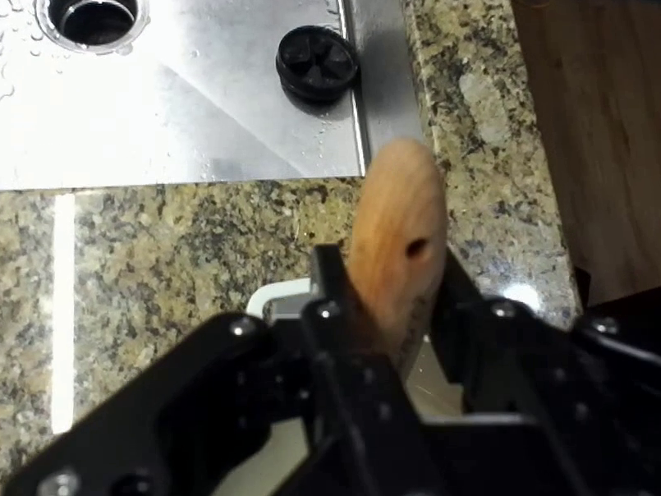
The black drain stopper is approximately 8.7 centimetres in width.
